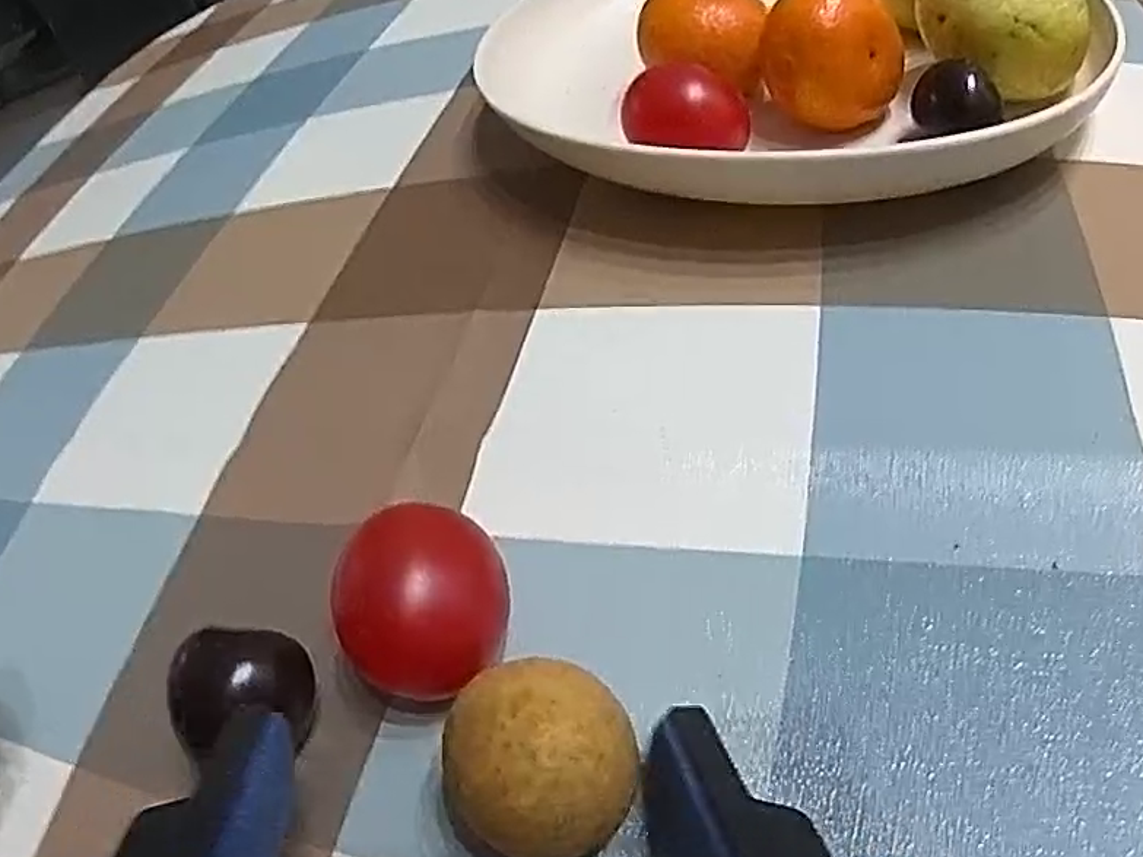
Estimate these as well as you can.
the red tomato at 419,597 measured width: 1.1 inches.
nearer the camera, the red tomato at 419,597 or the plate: The red tomato.
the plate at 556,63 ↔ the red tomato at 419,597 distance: 8.2 inches.
